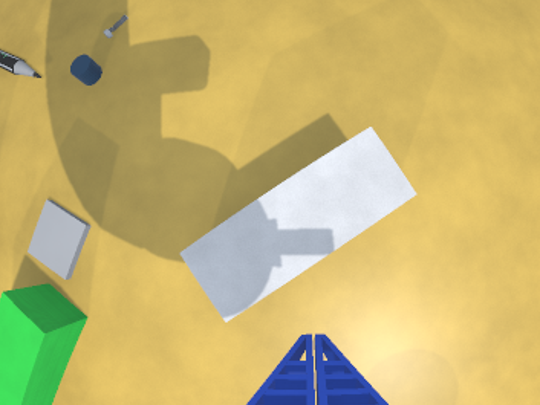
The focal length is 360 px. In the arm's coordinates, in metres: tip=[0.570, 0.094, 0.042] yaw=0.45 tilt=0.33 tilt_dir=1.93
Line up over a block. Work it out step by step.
Block: at (297, 223)
Where the gripper would land: (303, 292)
Offset right in the picture ≈ -0.005 m
Offset up in the picture ≈ 0.047 m
Picture right, in the arm's axes = (cos(yaw), sin(yaw)) = (cos(0.45), sin(0.45)) = (0.900, 0.435)
Picture up, in the arm's axes = (-sin(yaw), cos(yaw)) = (-0.435, 0.900)
Move = offset right · picture right + offset up · picture up = -0.005 · (0.900, 0.435) + 0.047 · (-0.435, 0.900) = (-0.025, 0.040) m
New position = tip + move = (0.570, 0.094) + (-0.025, 0.040) = (0.545, 0.134) m
Distance to move = √((-0.025)² + 0.040²) = 0.047 m
Lined up before moving (within 0.02 m)? 0.047 ≥ 0.02, so no
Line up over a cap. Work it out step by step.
Cap: at (86, 69)
Where the gripper would land: (303, 292)
Offset right in the picture ≈ -0.178 m
Offset up in the picture ≈ 0.178 m
Picture right, in the arm's axes = (cos(yaw), sin(yaw)) = (cos(0.45), sin(0.45)) = (0.900, 0.435)
Picture up, in the arm's axes = (-sin(yaw), cos(yaw)) = (-0.435, 0.900)
Move = offset right · picture right + offset up · picture up = -0.178 · (0.900, 0.435) + 0.178 · (-0.435, 0.900) = (-0.238, 0.083) m
New position = tip + move = (0.570, 0.094) + (-0.238, 0.083) = (0.332, 0.177) m
Distance to move = √((-0.238)² + 0.083²) = 0.252 m
Lined up before moving (within 0.02 m)? 0.252 ≥ 0.02, so no
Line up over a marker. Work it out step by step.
Marker: at (3, 60)
Where the gripper would land: (303, 292)
Offset right in the picture ≈ -0.299 m
Offset up in the picture ≈ 0.219 m
Picture right, in the arm's axes = (cos(yaw), sin(yaw)) = (cos(0.45), sin(0.45)) = (0.900, 0.435)
Picture up, in the arm's axes = (-sin(yaw), cos(yaw)) = (-0.435, 0.900)
Move = offset right · picture right + offset up · picture up = -0.299 · (0.900, 0.435) + 0.219 · (-0.435, 0.900) = (-0.364, 0.067) m
New position = tip + move = (0.570, 0.094) + (-0.364, 0.067) = (0.206, 0.161) m
Distance to move = √((-0.364)² + 0.067²) = 0.370 m
Lined up before moving (within 0.02 m)? 0.370 ≥ 0.02, so no
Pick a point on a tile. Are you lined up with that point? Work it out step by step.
Tile: at (58, 239)
Where the gripper would land: (303, 292)
Offset right in the picture ≈ -0.201 m
Offset up in the picture ≈ 0.039 m
Picture right, in the arm's axes = (cos(yaw), sin(yaw)) = (cos(0.45), sin(0.45)) = (0.900, 0.435)
Picture up, in the arm's axes = (-sin(yaw), cos(yaw)) = (-0.435, 0.900)
Move = offset right · picture right + offset up · picture up = -0.201 · (0.900, 0.435) + 0.039 · (-0.435, 0.900) = (-0.198, -0.052) m
New position = tip + move = (0.570, 0.094) + (-0.198, -0.052) = (0.372, 0.042) m
Distance to move = √((-0.198)² + (-0.052)²) = 0.205 m
Lined up (within 0.02 m)? 0.205 ≥ 0.02, so no
